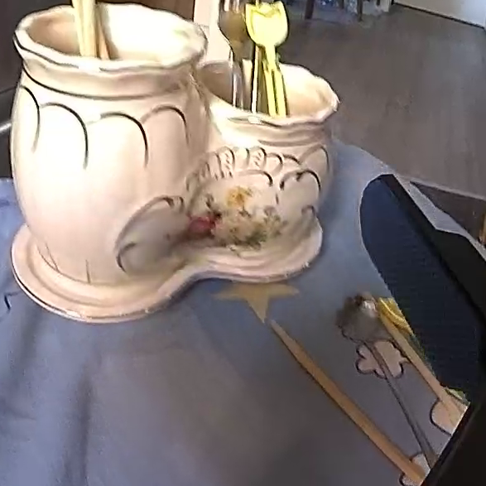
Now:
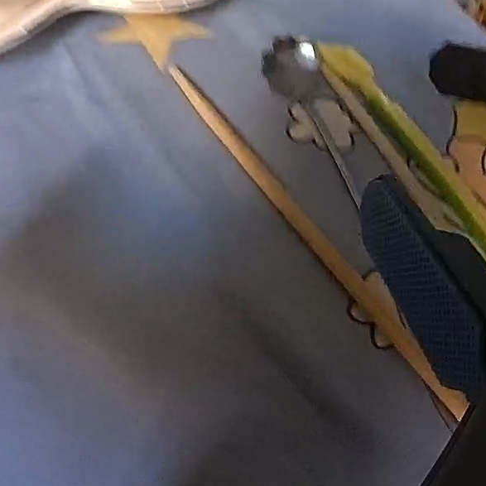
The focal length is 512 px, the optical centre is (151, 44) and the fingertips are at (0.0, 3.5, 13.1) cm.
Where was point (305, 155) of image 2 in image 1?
[369, 382]
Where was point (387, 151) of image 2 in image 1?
[427, 375]
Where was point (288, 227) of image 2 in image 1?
[358, 430]
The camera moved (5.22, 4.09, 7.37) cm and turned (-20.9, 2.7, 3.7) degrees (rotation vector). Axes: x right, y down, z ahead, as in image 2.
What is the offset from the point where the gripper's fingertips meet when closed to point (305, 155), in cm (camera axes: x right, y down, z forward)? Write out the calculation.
In image 1: (369, 382)
Lens distortion: too large to triangulate
Estimated depth ≈ 18.1 cm
Right of the camera ≈ 5.7 cm
Down from the camera ≈ 4.1 cm
Offset = (right, down, depth) - fingertips = (5.7, 4.1, 18.1) - (0.0, 3.5, 13.1) = (5.7, 0.6, 5.0) cm
Between the fingers? no
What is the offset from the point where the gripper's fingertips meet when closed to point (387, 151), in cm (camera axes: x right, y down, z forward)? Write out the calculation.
In image 1: (427, 375)
Lens distortion: too large to triangulate
Estimated depth ≈ 18.0 cm
Right of the camera ≈ 9.1 cm
Down from the camera ≈ 4.1 cm
Offset = (right, down, depth) - fingertips = (9.1, 4.1, 18.0) - (0.0, 3.5, 13.1) = (9.1, 0.6, 4.9) cm
Between the fingers? no
